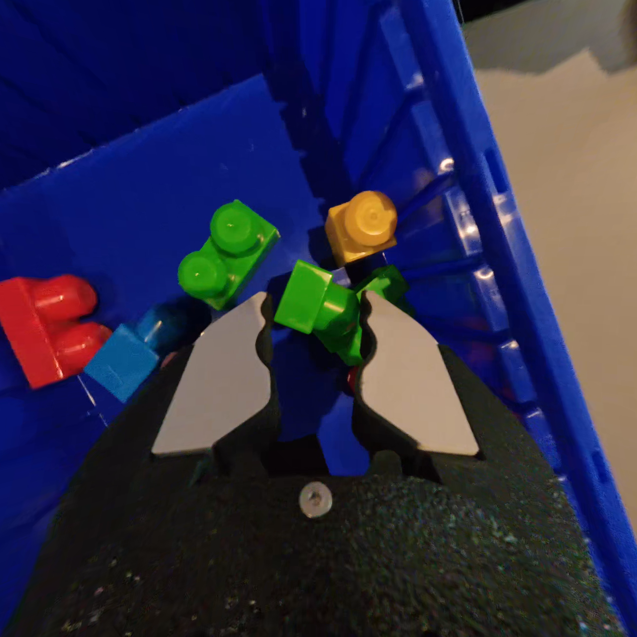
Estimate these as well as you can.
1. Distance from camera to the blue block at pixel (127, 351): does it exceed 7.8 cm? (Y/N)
Y.
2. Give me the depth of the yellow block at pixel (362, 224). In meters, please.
I'd say 0.132 m.
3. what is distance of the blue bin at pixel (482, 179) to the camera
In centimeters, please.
The blue bin at pixel (482, 179) sits about 9.2 cm away.
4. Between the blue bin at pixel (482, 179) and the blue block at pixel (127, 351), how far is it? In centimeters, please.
That's roughly 19.4 cm.
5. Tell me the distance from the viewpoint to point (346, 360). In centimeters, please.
15.5 cm, roughly.
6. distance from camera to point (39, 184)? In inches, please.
It's about 7.0 in away.
